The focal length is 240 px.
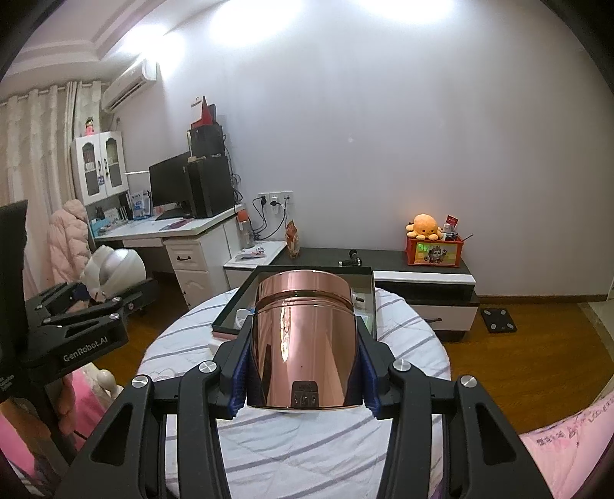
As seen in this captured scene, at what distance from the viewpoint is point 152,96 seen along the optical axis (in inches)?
54.92

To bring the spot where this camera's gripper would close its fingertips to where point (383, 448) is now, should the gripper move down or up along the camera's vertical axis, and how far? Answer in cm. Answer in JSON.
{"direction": "down", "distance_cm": 18.5}

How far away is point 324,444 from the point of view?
0.741ft

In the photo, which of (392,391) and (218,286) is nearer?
(392,391)

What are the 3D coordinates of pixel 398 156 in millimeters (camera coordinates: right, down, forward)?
(557, -618, 1186)

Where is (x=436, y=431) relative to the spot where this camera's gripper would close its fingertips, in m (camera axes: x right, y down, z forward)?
(0.171, 0.179, 0.080)

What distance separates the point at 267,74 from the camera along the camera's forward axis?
114.7 cm

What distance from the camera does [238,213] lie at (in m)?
1.508

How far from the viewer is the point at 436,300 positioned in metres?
1.098

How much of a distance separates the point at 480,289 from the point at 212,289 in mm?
1813

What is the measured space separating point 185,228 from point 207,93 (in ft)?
3.424

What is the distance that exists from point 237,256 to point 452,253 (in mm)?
1294

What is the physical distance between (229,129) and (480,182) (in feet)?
5.463

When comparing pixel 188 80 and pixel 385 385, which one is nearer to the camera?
pixel 385 385

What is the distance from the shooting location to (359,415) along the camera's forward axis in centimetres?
25.8

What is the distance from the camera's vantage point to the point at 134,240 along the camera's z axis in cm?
135.6

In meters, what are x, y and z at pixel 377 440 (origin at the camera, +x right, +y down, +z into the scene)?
(0.092, 0.217, 0.219)

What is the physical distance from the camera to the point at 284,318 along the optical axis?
0.089 m

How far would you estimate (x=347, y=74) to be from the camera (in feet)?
3.408

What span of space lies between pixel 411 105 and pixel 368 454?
4.902 feet

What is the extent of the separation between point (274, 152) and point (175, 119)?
3.160 ft

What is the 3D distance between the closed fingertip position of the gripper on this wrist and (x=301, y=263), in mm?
1254

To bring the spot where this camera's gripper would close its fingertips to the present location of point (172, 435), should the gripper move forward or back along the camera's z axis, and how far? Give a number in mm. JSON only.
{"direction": "forward", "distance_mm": 97}

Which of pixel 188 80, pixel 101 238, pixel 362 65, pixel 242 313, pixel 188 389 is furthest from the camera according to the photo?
pixel 101 238

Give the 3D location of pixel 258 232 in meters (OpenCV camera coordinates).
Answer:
(-0.313, -0.216, 1.661)

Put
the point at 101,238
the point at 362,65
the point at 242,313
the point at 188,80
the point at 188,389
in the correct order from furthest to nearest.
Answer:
the point at 101,238 > the point at 188,80 > the point at 362,65 > the point at 242,313 > the point at 188,389

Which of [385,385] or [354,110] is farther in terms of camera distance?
[354,110]
